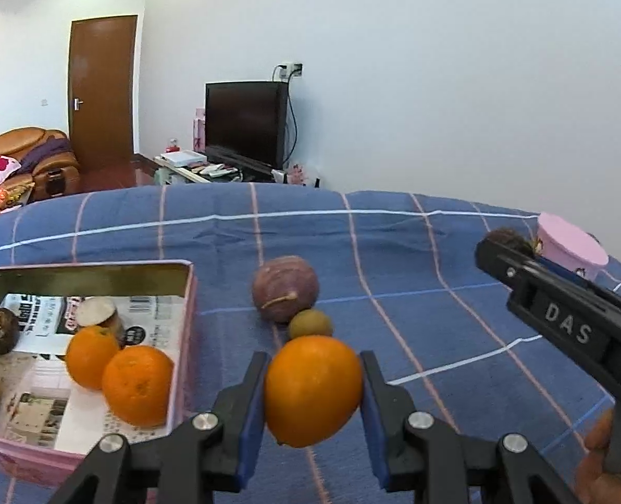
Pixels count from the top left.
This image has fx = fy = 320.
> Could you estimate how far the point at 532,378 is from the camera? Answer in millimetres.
189 millimetres
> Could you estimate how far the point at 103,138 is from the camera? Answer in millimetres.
3236 millimetres
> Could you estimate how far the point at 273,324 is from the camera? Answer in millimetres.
231 millimetres
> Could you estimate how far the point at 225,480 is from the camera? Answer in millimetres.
60 millimetres
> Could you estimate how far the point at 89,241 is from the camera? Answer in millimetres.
244 millimetres
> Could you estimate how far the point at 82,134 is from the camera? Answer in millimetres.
3001 millimetres
